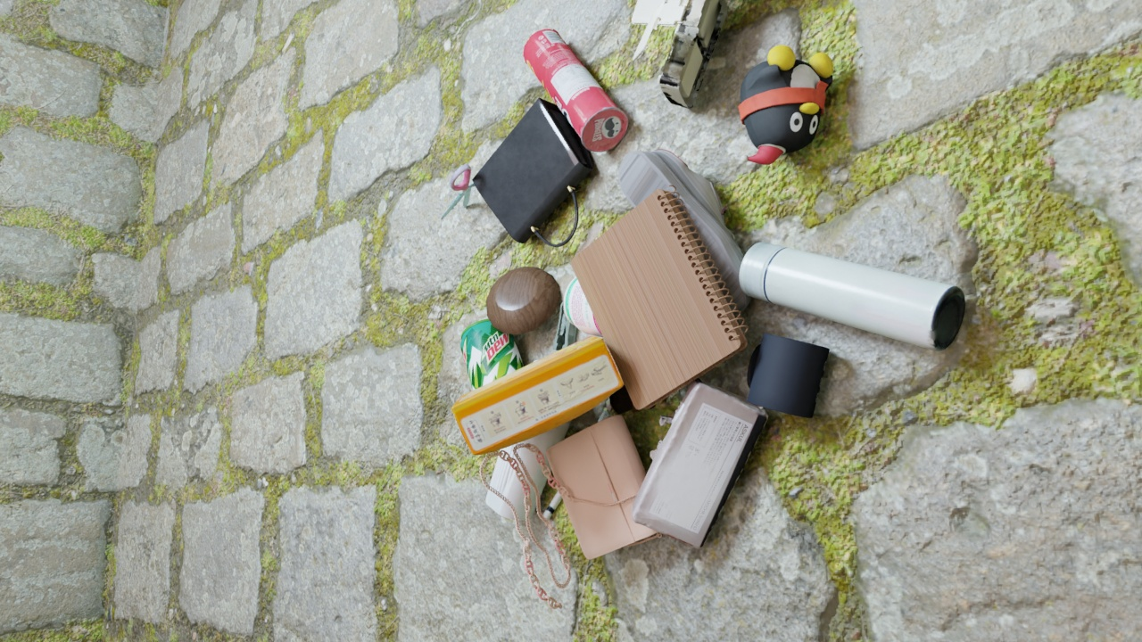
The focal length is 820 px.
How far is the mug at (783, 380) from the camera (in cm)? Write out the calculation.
Opposite edges: (748, 366), (820, 385)
Actual size across the line of sight ≈ 8.2 cm
Size in pixels = √((820 − 748)² + (385 − 366)²) = 74 px
Depth = focal length × actual size / size in pixels = 820 × 8.2 / 74 = 90.9 cm
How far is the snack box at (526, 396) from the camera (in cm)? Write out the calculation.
Opposite edges: (461, 433), (614, 361)
Actual size across the line of sight ≈ 20.9 cm
Size in pixels = √((614 − 461)² + (433 − 361)²) = 169 px
Depth = focal length × actual size / size in pixels = 820 × 20.9 / 169 = 101.4 cm
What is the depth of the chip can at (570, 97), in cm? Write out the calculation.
Opposite edges: (529, 36), (618, 143)
Actual size across the line of sight ≈ 20.6 cm
Size in pixels = √((618 − 529)² + (143 − 36)²) = 139 px
Depth = focal length × actual size / size in pixels = 820 × 20.6 / 139 = 121.5 cm
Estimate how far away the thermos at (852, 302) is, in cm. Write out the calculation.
Opposite edges: (739, 270), (962, 322)
Actual size across the line of sight ≈ 24.1 cm
Size in pixels = √((962 − 739)² + (322 − 270)²) = 229 px
Depth = focal length × actual size / size in pixels = 820 × 24.1 / 229 = 86.3 cm
